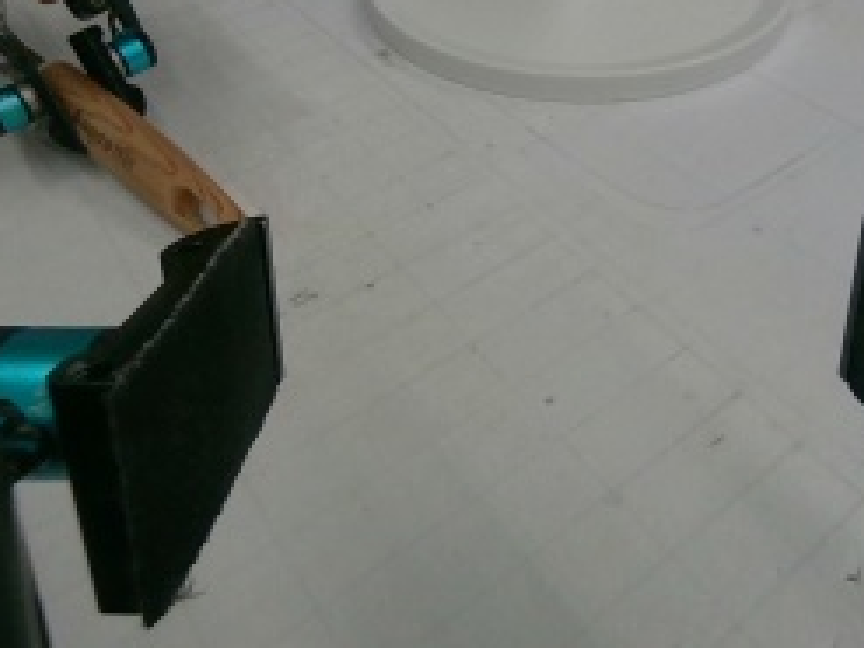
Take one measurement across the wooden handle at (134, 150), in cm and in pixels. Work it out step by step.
Real size ~ 2.0 cm
Edge pixels: (116, 173), (154, 128)
Size in pixels = sqrt((154 - 116)**2 + (173 - 128)**2) = 59 px
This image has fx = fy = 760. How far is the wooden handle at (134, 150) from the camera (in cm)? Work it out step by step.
Distance = focal length * real size / size in pixels = 760 * 2.0 / 59 = 25.8 cm
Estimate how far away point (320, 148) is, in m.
0.290
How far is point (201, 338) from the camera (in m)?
0.082
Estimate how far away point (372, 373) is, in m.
0.212
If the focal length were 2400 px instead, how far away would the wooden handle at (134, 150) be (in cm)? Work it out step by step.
Distance = focal length * real size / size in pixels = 2400 * 2.0 / 59 = 81.4 cm
